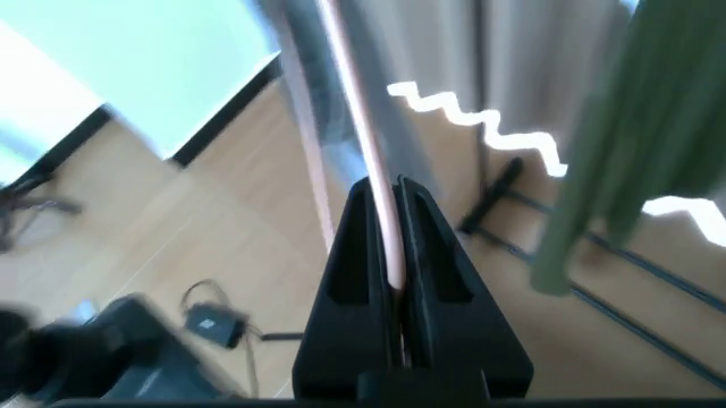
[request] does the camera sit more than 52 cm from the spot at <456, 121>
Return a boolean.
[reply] true
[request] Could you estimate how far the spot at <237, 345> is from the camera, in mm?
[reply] 1211 mm
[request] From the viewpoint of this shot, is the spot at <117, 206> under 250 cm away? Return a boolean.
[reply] true
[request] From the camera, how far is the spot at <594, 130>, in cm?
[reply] 53.0 cm
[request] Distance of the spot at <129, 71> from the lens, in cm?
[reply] 146.2 cm
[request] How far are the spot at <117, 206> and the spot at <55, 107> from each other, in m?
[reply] 0.606 m
